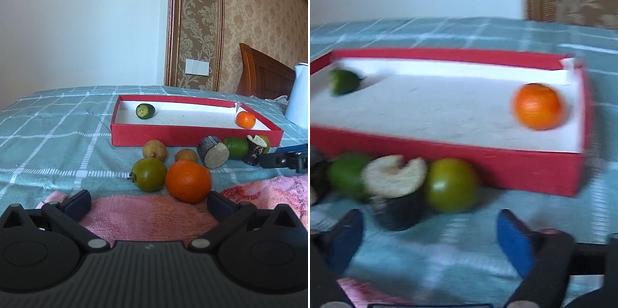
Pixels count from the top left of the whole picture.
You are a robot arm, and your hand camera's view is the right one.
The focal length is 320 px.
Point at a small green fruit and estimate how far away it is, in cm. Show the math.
Location: (344, 80)
Opposite edges: (330, 80), (362, 80)
Span in pixels = 362 - 330 = 32 px
Actual span ≈ 3.7 cm
Depth = focal length * actual span / span in pixels = 320 * 3.7 / 32 = 37.0 cm
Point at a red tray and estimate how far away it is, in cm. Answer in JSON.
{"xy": [519, 160], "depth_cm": 18.8}
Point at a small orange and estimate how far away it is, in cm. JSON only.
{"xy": [538, 106], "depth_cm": 25.1}
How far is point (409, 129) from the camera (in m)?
0.284
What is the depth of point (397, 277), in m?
0.159
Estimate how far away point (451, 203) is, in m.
0.180
